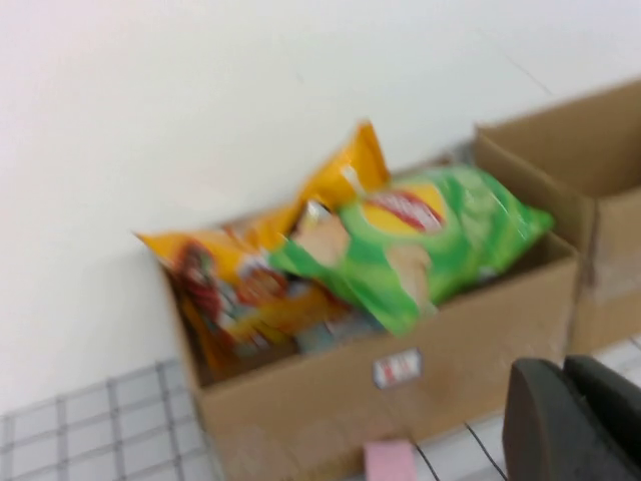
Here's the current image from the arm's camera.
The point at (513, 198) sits 48.8 cm from the camera.
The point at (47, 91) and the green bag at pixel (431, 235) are 31.4 cm apart.
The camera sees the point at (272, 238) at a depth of 49.3 cm.
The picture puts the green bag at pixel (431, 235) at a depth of 44.0 cm.
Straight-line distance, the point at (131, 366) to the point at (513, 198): 41.2 cm.
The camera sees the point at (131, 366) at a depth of 63.2 cm.
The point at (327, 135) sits 57.3 cm from the camera.
